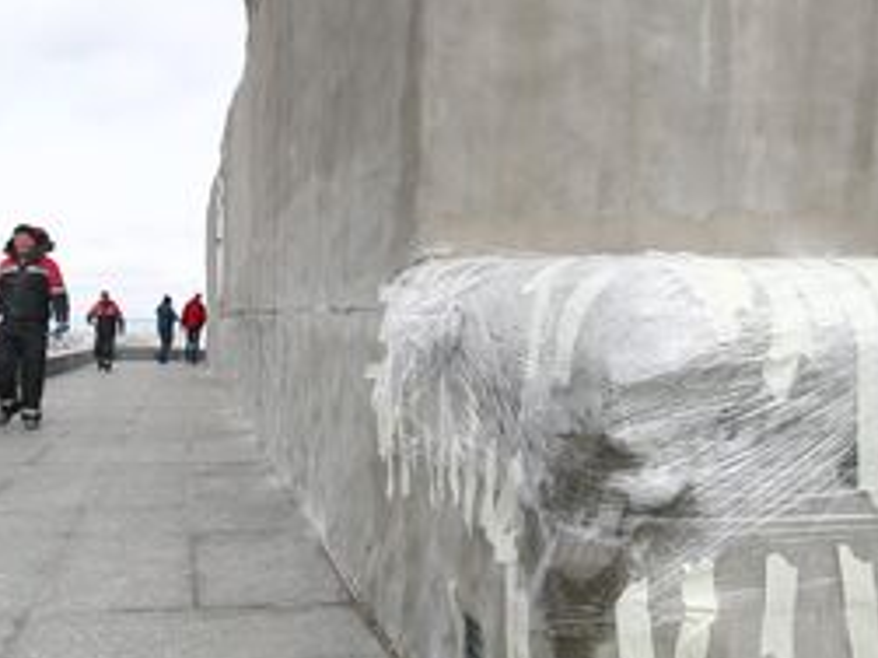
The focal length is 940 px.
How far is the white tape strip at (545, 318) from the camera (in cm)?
195.8
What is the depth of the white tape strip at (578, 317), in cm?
187.2
